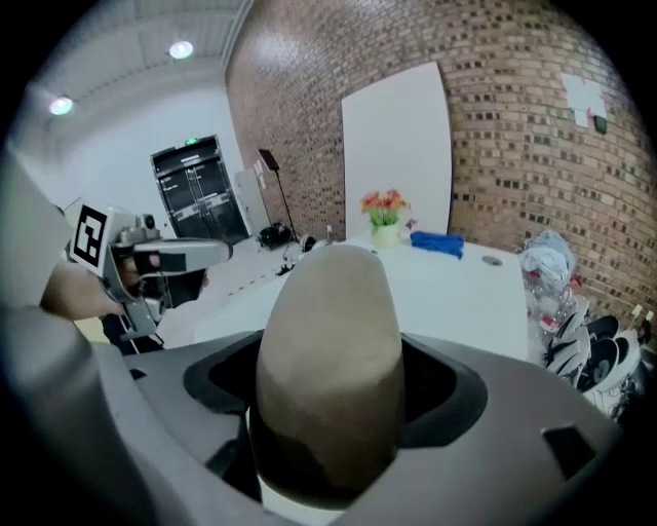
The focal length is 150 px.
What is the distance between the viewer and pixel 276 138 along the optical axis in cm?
207.1

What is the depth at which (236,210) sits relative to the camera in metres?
4.14

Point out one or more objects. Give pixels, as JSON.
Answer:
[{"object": "glasses case", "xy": [329, 361]}]

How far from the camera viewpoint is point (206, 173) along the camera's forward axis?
3.30 meters

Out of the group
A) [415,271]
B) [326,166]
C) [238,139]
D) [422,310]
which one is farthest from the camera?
[238,139]

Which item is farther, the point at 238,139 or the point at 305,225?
the point at 238,139

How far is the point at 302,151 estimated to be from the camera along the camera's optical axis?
1811mm

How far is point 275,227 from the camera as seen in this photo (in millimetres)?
3222

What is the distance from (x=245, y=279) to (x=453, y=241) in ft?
8.77

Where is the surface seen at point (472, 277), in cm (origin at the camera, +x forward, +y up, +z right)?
(29.7, -4.1, 35.0)

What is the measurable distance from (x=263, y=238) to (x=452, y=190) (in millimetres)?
3249

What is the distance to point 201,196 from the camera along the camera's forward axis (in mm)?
3415

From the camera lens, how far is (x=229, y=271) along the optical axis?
2777 millimetres

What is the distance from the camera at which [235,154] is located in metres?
3.57

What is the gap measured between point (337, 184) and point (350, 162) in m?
0.47

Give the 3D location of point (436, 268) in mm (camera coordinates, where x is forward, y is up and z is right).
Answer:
(363, -20, 286)

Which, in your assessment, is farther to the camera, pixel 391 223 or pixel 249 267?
pixel 249 267

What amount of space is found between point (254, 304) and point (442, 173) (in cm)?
114.3
